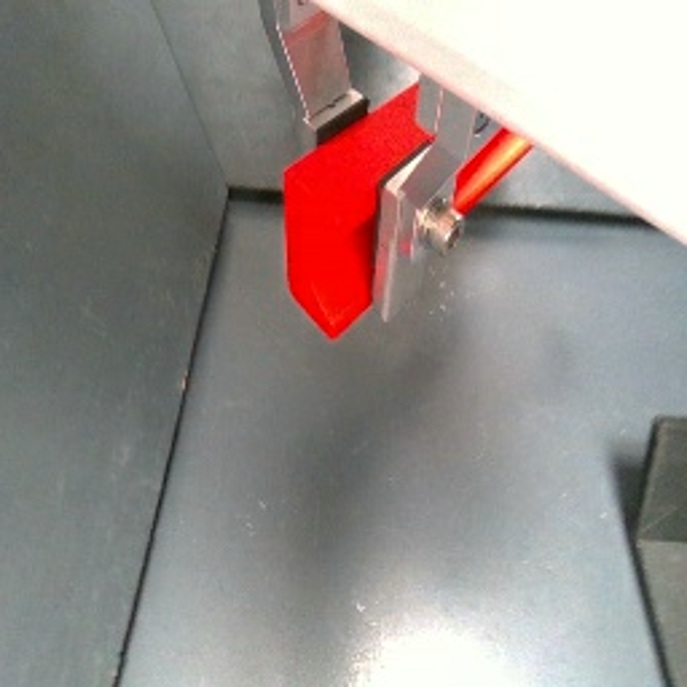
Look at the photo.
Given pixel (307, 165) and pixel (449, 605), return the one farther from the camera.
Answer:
Pixel (449, 605) is farther.
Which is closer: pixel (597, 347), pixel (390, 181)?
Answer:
Pixel (390, 181), I think.
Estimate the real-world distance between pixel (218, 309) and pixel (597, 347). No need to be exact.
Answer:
Roughly 21cm in a straight line.
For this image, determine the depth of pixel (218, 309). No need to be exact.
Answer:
23cm or so.
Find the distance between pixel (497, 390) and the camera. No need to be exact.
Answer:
I'd say 21cm.
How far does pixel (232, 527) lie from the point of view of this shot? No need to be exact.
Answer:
Looks like 18cm.
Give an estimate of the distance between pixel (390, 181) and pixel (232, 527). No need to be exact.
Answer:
Roughly 13cm.
